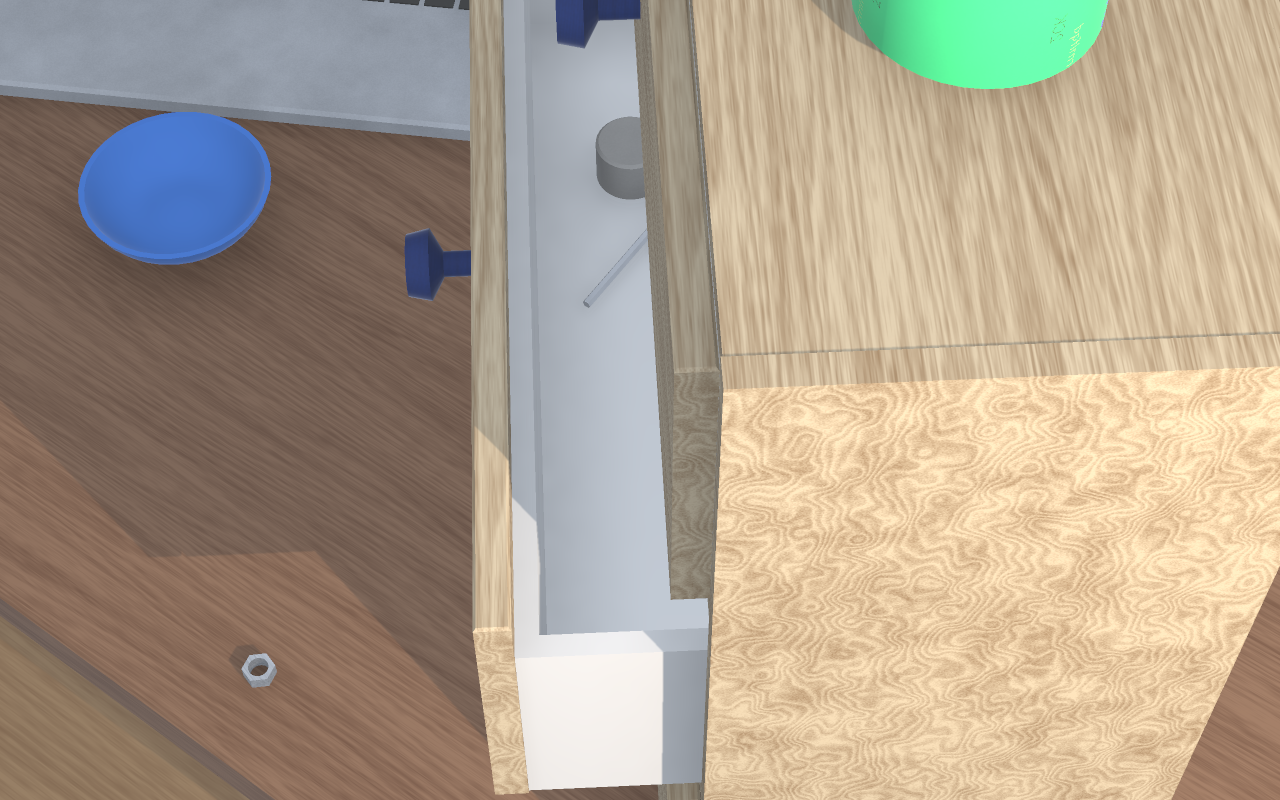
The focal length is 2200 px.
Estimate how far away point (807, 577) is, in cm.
63.6
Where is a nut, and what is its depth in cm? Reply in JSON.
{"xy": [257, 662], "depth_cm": 97.7}
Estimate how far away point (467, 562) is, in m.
1.009
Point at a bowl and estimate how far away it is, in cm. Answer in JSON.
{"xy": [175, 187], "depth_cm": 113.1}
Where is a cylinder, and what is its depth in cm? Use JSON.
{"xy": [621, 158], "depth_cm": 92.2}
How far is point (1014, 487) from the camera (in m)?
0.601
